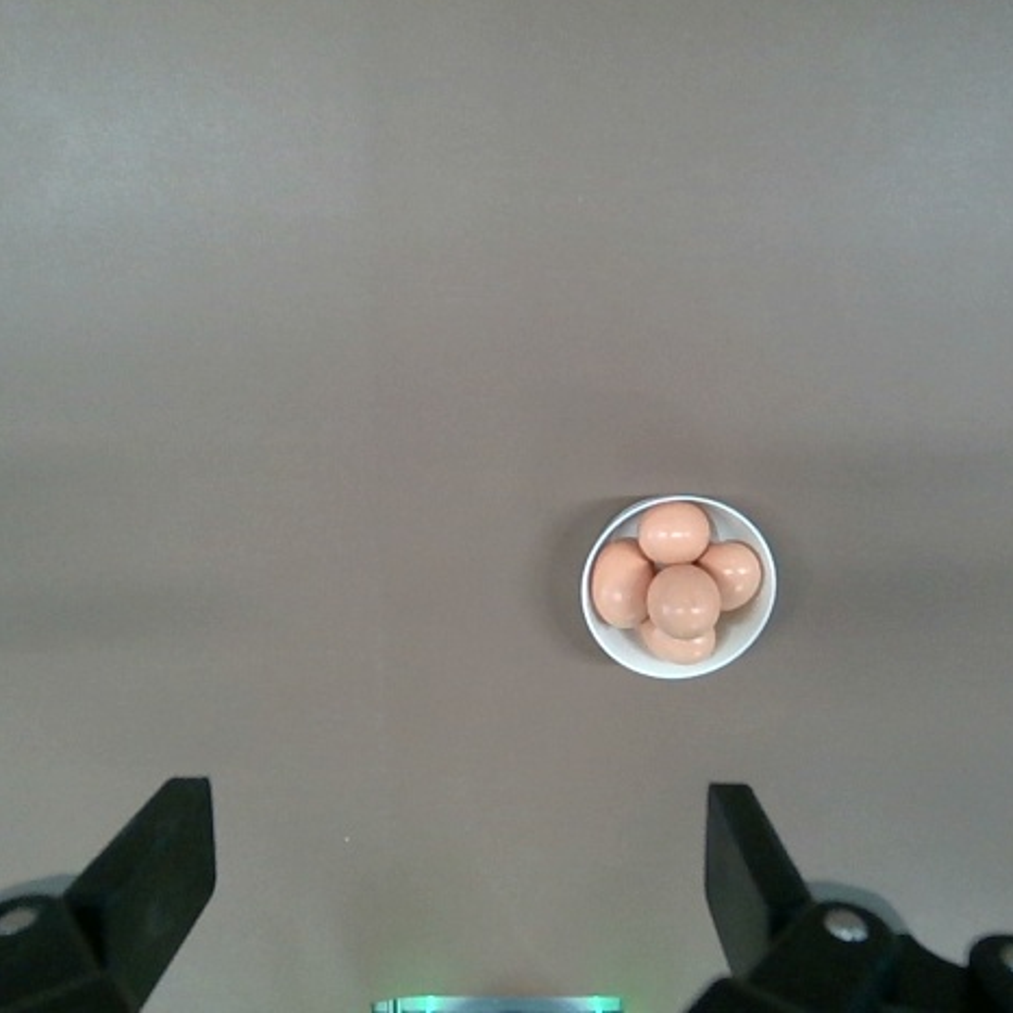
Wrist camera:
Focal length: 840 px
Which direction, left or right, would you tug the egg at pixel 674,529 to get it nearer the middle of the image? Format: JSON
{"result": "left"}
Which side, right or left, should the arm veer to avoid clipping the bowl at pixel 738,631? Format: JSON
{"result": "left"}
